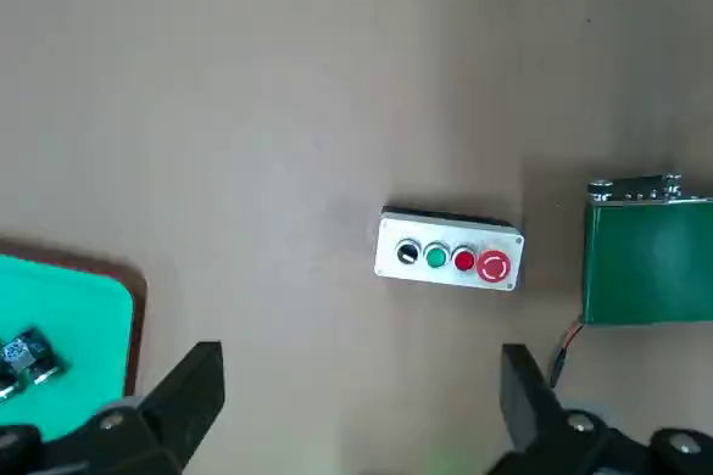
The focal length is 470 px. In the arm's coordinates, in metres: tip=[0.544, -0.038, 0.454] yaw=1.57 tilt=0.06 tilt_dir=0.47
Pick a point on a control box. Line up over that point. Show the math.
Control box: pixel (428, 246)
Where the gripper would land: (380, 173)
Error right in the picture ≈ 0.056 m
Error up in the picture ≈ -0.077 m
Picture right, in the arm's axes = (cos(yaw), sin(yaw)) = (cos(1.57), sin(1.57)) = (0.001, 1.000)
Picture up, in the arm's axes = (-sin(yaw), cos(yaw)) = (-1.000, 0.001)
Move = error right × picture right + error up × picture up = 0.056 × (0.001, 1.000) + (-0.077) × (-1.000, 0.001) = (0.077, 0.056) m
Goal = tip + move = (0.544, -0.038) + (0.077, 0.056) = (0.621, 0.018) m
Distance to move = √(0.077² + 0.056²) = 0.095 m
Lined up to begin with (within 0.02 m)? 0.095 ≥ 0.02, so no
